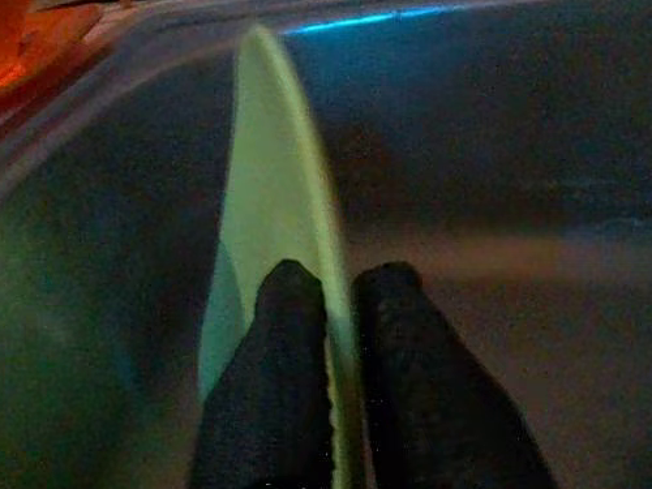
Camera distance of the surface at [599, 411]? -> 278 mm.
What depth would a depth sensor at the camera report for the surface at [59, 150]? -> 236 mm.
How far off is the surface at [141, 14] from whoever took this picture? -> 353 mm.
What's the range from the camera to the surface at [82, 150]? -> 248 mm.
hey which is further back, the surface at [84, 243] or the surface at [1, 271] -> The surface at [84, 243].
